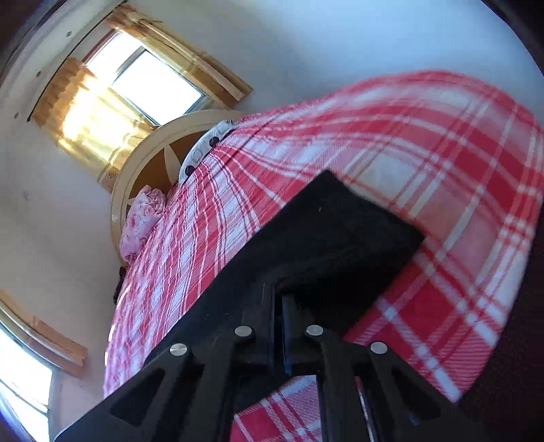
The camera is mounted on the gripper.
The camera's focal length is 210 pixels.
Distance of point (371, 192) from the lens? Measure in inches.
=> 6.8
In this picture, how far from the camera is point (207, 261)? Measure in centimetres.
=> 34.1
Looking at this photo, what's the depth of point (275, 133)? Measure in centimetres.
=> 59.9
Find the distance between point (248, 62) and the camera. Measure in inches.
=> 56.0
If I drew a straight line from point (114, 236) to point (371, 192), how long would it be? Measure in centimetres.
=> 223.8
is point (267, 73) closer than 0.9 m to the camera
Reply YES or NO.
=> NO
